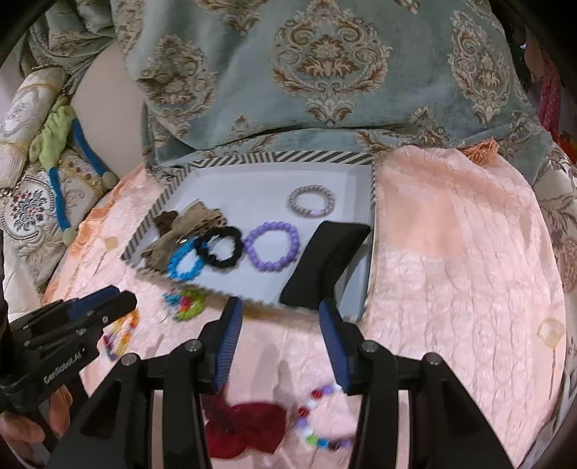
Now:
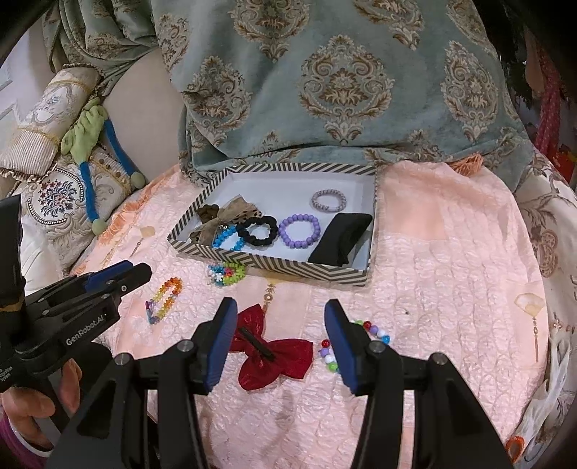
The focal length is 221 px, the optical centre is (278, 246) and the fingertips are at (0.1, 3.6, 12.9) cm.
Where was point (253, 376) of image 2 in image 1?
[214, 446]
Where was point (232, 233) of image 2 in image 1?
[191, 250]
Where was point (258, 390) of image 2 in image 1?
[222, 460]
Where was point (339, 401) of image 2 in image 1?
out of view
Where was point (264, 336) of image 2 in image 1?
[226, 397]
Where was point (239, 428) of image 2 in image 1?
out of view
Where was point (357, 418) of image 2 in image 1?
out of view
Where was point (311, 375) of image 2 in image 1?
[284, 449]
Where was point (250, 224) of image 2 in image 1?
[211, 236]
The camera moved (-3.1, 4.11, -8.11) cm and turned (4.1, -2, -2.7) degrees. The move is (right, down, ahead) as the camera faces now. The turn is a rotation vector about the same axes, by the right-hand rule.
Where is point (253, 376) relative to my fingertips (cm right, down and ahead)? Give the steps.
Match in image 1: (214, 446)
Lens distortion: too large to triangulate
Estimated depth ≈ 18.7 cm
Right of the camera ≈ -2.5 cm
Down from the camera ≈ 12.6 cm
Offset = (right, down, depth) − fingertips = (-2.5, 12.6, 18.7) − (0.1, 3.6, 12.9) = (-2.6, 9.0, 5.8) cm
Would closing now pinch that exact spot? no
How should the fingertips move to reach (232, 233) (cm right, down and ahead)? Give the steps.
Match in image 1: (191, 250)
Lens distortion: too large to triangulate
Estimated depth ≈ 37.3 cm
Right of the camera ≈ -7.9 cm
Down from the camera ≈ -2.1 cm
Offset = (right, down, depth) − fingertips = (-7.9, -2.1, 37.3) − (0.1, 3.6, 12.9) = (-8.0, -5.7, 24.4) cm
Would closing now pinch that exact spot? no
